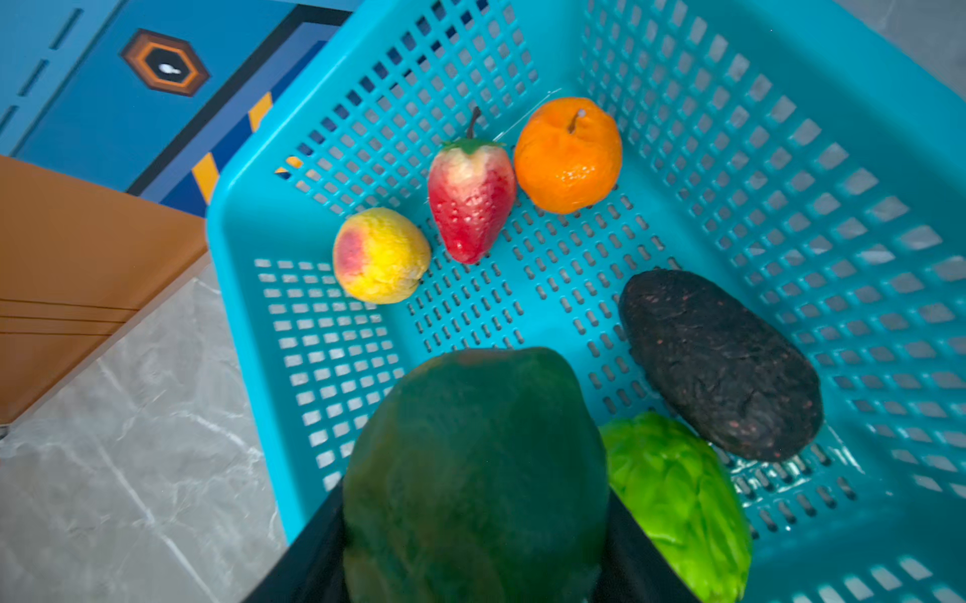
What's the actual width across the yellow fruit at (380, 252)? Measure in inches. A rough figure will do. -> 2
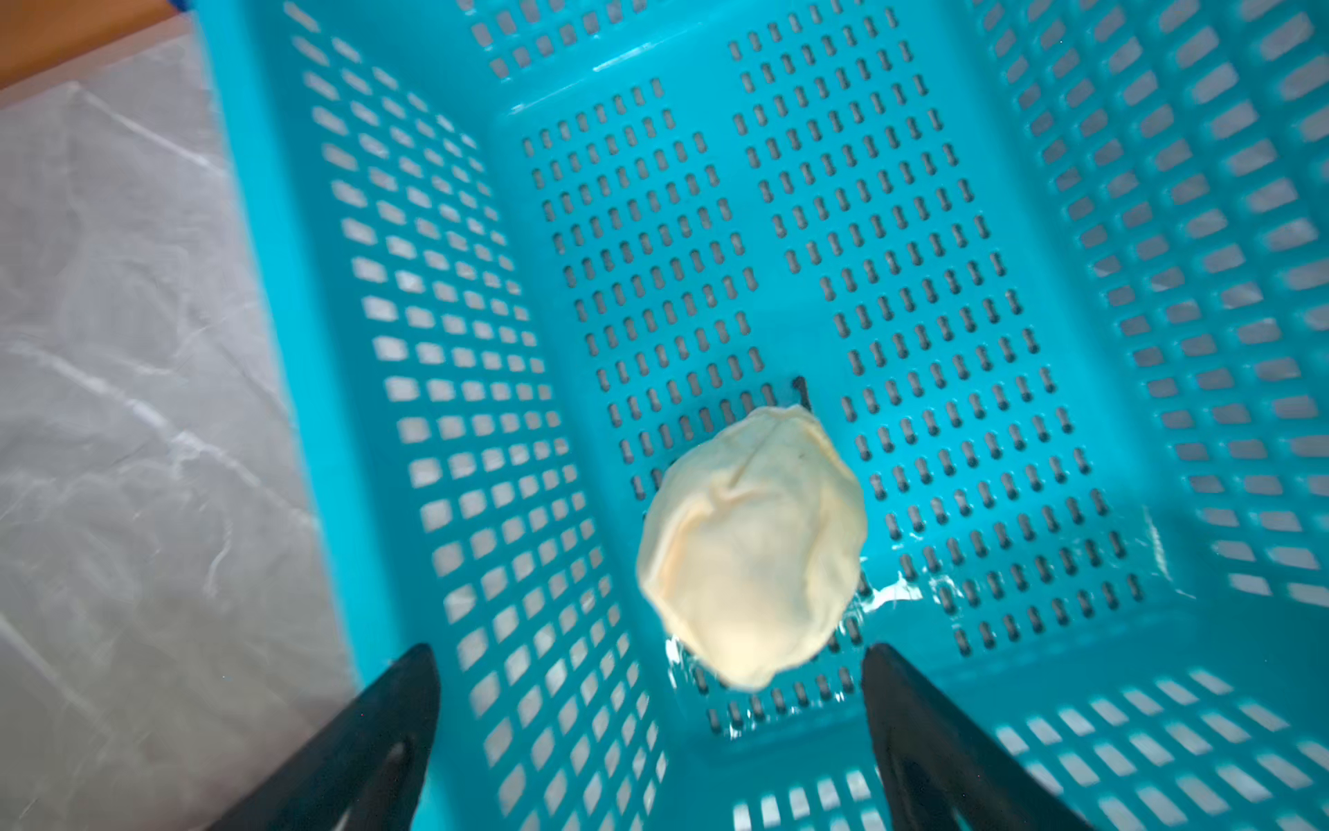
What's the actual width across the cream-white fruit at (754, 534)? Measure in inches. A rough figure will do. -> 3
